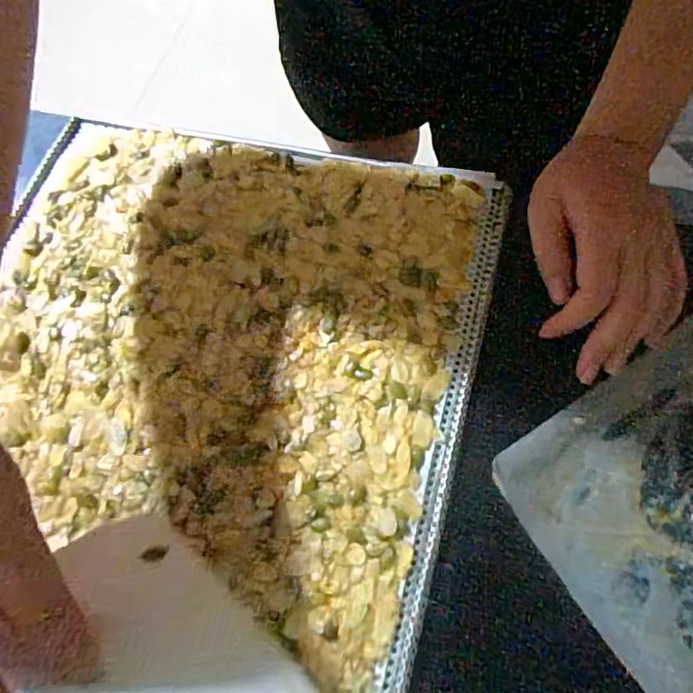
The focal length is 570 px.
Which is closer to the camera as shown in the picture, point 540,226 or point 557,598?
point 557,598

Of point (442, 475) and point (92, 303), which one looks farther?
point (92, 303)

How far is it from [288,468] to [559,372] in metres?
0.16

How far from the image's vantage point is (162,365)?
349 millimetres

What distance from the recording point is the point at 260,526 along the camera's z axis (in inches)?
12.24

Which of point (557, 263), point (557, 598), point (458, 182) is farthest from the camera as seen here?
point (458, 182)

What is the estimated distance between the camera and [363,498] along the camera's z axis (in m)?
0.31

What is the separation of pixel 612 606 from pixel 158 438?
0.832 feet

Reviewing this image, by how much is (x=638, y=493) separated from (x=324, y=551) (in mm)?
167

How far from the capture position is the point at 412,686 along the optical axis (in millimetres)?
277

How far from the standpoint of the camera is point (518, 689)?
277 mm

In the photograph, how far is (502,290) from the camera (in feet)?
1.10

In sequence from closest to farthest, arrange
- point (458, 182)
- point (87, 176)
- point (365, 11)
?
point (458, 182), point (87, 176), point (365, 11)

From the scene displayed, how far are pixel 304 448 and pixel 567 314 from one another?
16.5 centimetres

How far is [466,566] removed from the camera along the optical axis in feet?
0.96

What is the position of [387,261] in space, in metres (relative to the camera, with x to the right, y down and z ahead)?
(0.027, -0.054, 0.352)

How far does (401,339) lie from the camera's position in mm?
334

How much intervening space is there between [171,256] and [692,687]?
0.36 meters

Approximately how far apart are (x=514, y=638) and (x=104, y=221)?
1.152 ft

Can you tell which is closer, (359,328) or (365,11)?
(359,328)

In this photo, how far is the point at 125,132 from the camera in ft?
1.38

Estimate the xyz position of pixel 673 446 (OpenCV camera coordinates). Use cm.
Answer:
(17.9, 5.4, 29.4)

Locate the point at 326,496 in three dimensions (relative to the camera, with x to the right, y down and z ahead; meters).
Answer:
(-0.009, 0.079, 0.310)
